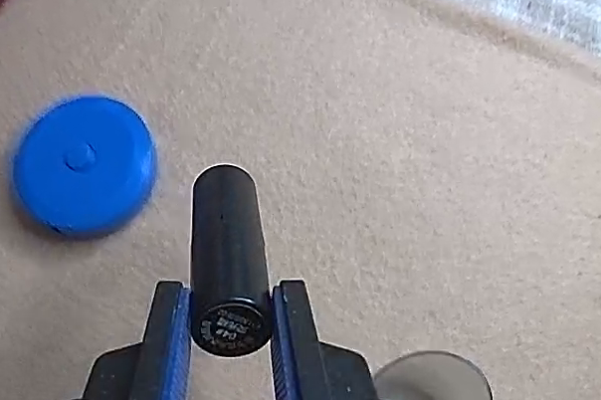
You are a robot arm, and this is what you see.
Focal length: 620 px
Prompt: If the camera image is displayed rotated a half-turn, which side, right or left, would the black cylinder at (234, 322) be on relative to the blue disc at (85, 165)?
Response: Left.

Prompt: If I want to set a napkin beside the blue disc at (85, 165) on the side facing the black cylinder at (234, 322), which side of the blue disc at (85, 165) is that in the image, right or left?
Response: Right.

Prompt: If a second camera were placed far out along the first camera's view direction, facing back at it, which object would it see as closer, the blue disc at (85, 165) or the black cylinder at (234, 322)?
Response: The blue disc.

Prompt: In a depth map from this camera where larger values mean farther, would the blue disc at (85, 165) have a larger value than the black cylinder at (234, 322)?
Response: Yes.

